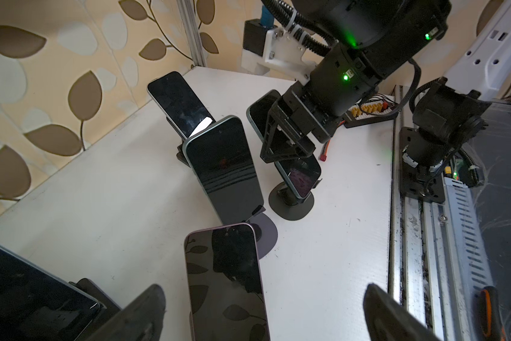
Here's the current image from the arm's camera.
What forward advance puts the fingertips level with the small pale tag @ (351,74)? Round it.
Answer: 15 cm
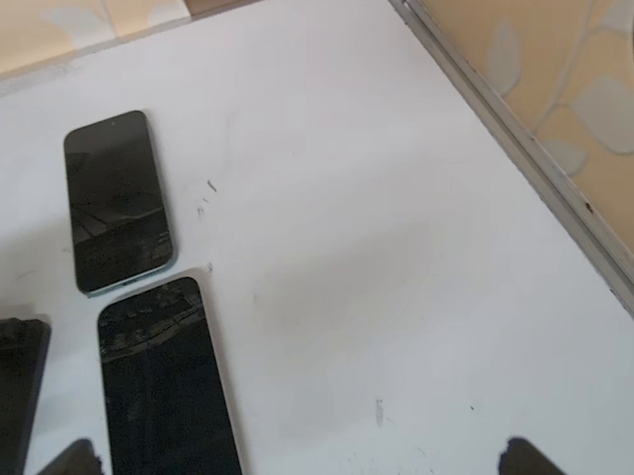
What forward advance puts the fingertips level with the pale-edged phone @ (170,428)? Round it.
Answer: 12 cm
